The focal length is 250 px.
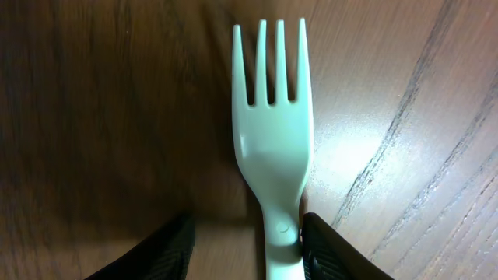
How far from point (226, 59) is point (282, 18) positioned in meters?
0.020

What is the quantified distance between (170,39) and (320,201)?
0.252 ft

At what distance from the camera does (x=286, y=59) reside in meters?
0.076

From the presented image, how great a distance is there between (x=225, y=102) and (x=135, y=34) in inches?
1.28

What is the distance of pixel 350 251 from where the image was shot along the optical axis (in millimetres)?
67

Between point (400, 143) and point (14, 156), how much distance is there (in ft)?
0.434

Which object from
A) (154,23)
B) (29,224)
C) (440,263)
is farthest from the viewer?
(440,263)

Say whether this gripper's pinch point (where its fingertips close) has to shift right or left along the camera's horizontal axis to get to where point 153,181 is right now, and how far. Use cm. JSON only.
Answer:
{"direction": "left", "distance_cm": 3.3}

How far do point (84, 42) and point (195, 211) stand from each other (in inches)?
2.59

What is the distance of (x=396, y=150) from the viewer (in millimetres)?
90

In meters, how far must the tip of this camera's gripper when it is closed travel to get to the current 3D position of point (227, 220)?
0.008

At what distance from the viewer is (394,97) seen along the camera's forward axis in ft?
0.273

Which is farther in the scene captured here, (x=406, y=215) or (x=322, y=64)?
(x=406, y=215)

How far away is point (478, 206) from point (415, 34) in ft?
0.255

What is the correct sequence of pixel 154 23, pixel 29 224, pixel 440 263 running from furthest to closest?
pixel 440 263
pixel 29 224
pixel 154 23

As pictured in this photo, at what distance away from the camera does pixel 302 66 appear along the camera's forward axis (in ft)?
0.244

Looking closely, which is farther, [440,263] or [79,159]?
[440,263]

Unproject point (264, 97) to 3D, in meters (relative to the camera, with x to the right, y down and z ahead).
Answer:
(0.005, -0.012, 0.075)

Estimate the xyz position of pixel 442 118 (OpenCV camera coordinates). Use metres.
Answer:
(0.068, -0.007, 0.087)

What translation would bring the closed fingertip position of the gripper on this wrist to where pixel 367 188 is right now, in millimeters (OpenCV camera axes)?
(46, -16, 1)

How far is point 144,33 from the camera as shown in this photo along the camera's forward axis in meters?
0.072

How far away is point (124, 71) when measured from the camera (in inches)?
2.97

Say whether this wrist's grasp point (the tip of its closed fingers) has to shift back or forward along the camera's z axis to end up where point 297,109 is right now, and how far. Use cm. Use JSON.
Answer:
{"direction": "back", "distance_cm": 1.8}

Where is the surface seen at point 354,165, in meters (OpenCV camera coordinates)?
(0.039, 0.010, 0.092)

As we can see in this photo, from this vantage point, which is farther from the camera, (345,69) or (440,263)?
(440,263)

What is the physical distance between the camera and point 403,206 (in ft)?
0.327

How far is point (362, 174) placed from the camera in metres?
0.093
